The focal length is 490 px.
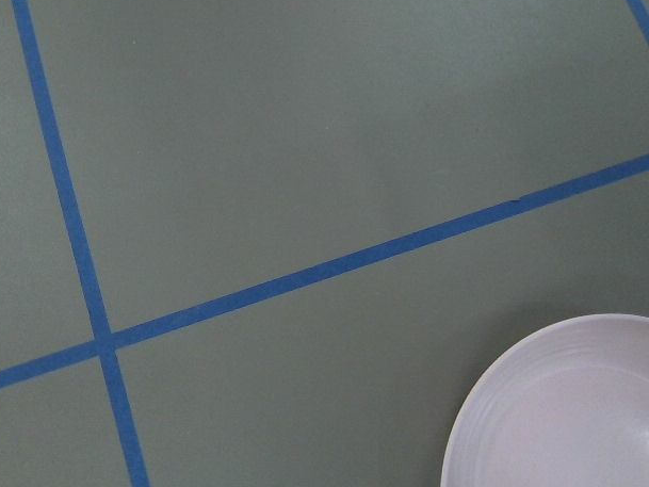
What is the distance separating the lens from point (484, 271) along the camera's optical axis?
0.31 metres

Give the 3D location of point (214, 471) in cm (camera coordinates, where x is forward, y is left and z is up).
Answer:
(28.7, 6.4, -13.2)

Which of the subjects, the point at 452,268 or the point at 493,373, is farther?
the point at 452,268

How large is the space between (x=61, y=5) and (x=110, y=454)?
0.29 m

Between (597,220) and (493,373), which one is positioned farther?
(597,220)

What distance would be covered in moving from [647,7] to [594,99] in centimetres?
8.1

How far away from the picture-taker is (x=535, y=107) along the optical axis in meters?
0.33

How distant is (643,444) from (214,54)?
1.167 feet

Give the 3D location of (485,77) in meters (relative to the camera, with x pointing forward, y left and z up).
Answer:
(0.328, -0.107, 0.111)

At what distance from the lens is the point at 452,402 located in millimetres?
293

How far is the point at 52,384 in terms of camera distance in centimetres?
29.4

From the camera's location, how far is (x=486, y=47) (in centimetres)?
33.2

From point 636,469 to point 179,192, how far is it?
0.32m

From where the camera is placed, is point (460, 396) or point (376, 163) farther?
point (376, 163)

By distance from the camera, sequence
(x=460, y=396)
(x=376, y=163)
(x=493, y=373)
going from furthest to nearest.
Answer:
(x=376, y=163), (x=460, y=396), (x=493, y=373)

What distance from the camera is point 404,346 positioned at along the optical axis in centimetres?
29.8

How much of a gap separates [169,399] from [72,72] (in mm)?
222

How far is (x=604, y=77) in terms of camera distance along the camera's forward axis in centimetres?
32.8

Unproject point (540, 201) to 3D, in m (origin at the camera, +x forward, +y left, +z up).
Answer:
(0.314, -0.137, 0.026)

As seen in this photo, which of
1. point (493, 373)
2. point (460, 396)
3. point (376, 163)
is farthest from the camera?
point (376, 163)

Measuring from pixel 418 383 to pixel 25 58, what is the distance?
1.090 feet

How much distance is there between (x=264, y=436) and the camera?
0.29 m

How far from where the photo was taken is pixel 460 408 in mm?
292
